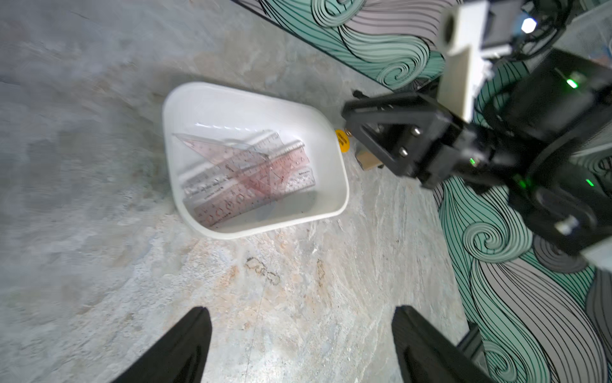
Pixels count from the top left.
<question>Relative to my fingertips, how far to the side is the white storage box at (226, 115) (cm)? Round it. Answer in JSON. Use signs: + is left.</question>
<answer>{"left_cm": 10}</answer>
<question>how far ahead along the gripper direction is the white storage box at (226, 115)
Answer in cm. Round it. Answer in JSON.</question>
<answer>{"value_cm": 24}</answer>
